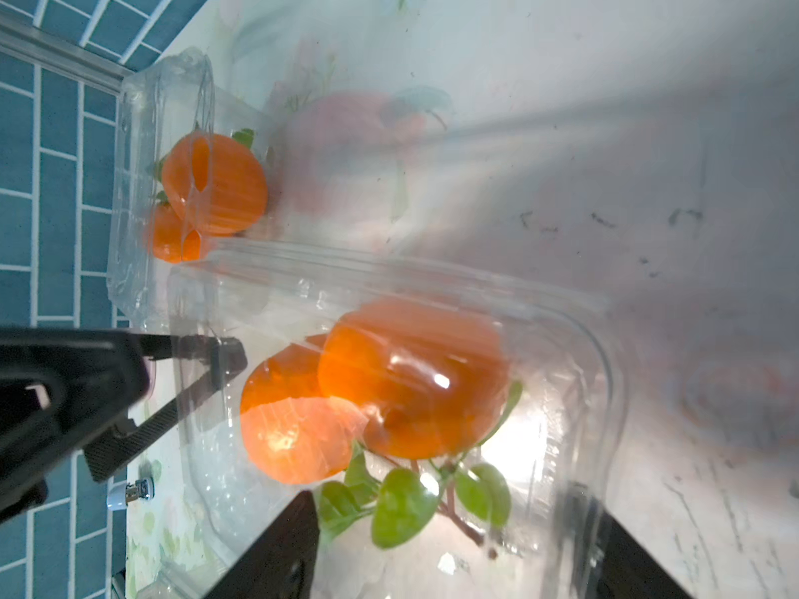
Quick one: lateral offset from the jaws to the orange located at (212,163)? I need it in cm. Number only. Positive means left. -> 15.0
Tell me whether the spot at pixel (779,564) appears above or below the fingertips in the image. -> below
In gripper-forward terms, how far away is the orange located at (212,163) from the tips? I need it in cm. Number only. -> 18.0
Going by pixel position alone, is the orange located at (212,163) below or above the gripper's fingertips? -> above
